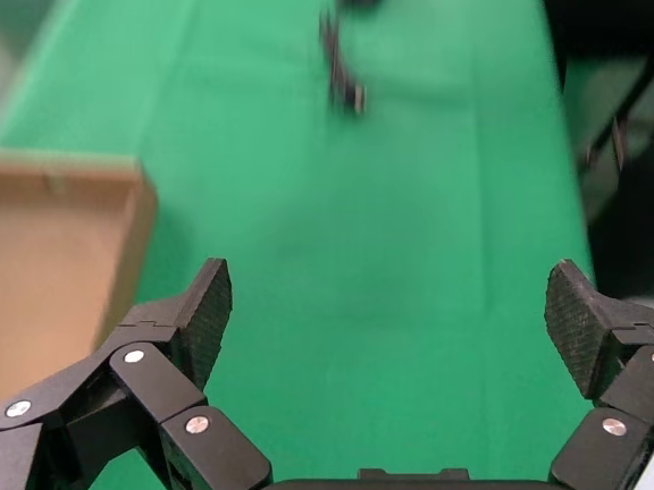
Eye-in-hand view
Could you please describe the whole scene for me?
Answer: A black gripper is held over a surface covered in green cloth, with part of a light brown open box at the left. A blurry dark, slender object lies near the top, and there are dark shapes beyond the right edge of the cloth.
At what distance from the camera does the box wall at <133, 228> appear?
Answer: The camera is separated from the box wall at <133, 228> by 41.0 cm.
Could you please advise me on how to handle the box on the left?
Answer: Please grip it gently by one of its side walls and keep it level.
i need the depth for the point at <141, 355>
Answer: The point at <141, 355> lies at roughly 10.6 cm from the camera.
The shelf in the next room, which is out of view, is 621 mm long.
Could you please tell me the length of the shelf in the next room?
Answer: The shelf in the next room is 621 mm long.
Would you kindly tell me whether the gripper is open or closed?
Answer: It is open.
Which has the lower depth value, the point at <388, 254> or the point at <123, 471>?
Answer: In the comparison between the point at <388, 254> and the point at <123, 471>, the closer to the camera is the point at <123, 471>.
